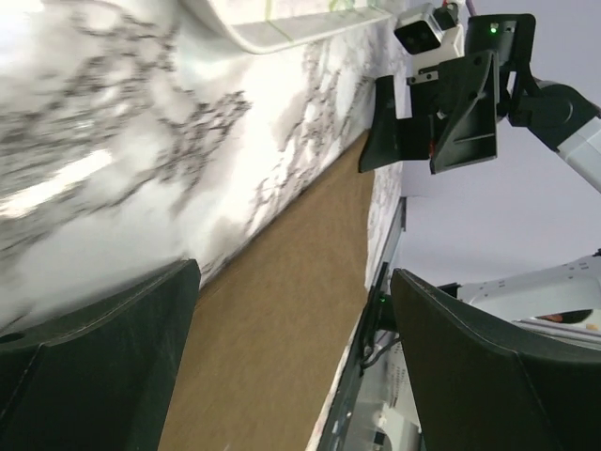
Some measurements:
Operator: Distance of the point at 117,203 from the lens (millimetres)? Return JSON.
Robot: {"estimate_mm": 115}
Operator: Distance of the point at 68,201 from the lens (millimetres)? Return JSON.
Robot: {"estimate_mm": 100}
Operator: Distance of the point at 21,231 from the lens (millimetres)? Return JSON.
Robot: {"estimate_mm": 90}
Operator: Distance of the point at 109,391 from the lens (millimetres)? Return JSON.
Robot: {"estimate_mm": 93}
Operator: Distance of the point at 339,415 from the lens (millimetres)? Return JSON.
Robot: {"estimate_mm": 493}
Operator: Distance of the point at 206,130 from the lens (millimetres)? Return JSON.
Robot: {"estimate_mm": 152}
